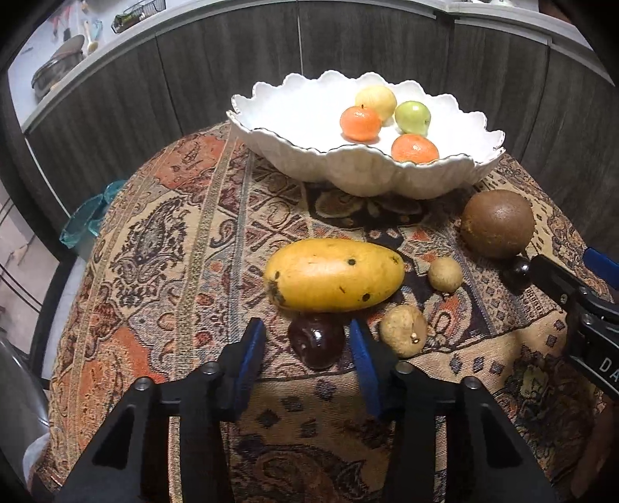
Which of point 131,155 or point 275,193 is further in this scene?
point 131,155

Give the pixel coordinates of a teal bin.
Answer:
[84, 223]

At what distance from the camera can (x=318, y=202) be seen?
18.7 centimetres

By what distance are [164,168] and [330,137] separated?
0.208 metres

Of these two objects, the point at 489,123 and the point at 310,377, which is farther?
the point at 489,123

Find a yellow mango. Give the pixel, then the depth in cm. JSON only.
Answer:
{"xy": [335, 274], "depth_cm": 10.1}

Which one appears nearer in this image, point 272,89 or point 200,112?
point 272,89

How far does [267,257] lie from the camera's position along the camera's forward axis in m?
0.155

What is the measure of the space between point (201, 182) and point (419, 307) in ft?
0.723

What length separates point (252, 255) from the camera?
0.513 ft

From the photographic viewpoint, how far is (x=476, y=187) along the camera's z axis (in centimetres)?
19.9

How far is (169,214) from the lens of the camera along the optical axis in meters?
0.185

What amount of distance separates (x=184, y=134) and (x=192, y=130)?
32mm

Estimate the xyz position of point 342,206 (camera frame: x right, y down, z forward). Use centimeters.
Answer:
(2.8, -4.5, 18.4)

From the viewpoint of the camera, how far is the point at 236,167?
0.227 metres

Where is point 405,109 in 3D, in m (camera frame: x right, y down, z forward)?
(0.119, -0.185, 0.226)

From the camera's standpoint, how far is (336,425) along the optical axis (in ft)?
0.305

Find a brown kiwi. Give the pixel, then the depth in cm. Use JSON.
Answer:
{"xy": [497, 223], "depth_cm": 11.5}

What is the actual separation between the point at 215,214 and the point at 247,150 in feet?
0.371

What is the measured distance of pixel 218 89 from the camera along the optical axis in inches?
20.29

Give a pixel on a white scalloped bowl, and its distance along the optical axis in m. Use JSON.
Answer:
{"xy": [294, 155], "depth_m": 0.139}
